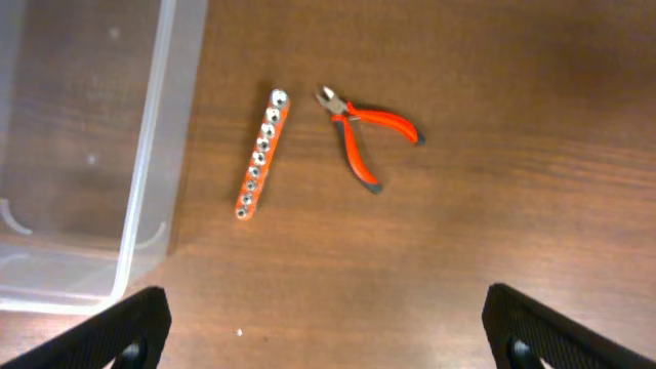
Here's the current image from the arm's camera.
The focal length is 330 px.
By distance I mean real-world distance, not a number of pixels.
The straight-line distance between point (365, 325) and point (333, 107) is 0.21 meters.
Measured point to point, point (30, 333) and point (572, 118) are 0.56 meters apart.
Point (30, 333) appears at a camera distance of 0.30 meters.
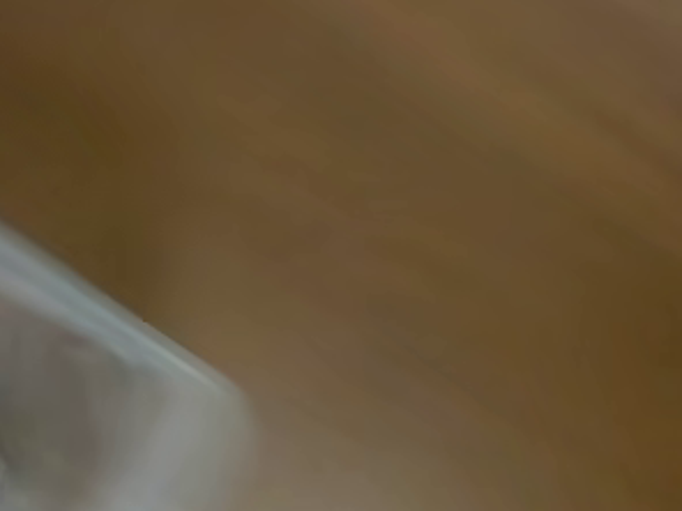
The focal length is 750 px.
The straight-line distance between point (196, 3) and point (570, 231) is 0.21 meters.
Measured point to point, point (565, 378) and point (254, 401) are 0.16 meters apart.
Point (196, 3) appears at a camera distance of 0.33 meters.
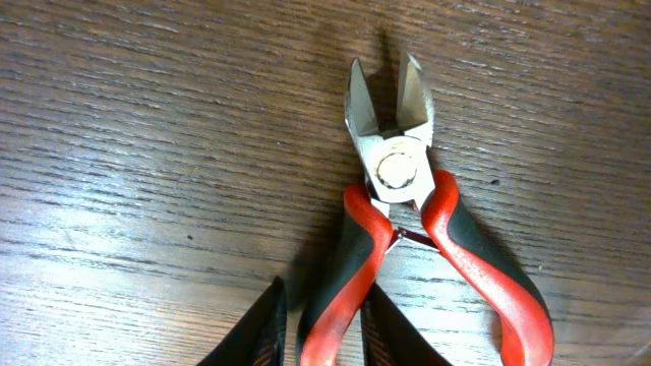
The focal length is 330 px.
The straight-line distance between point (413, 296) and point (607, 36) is 0.08 meters.
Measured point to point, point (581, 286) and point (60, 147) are 0.14 meters apart.
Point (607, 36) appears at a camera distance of 0.06 meters.
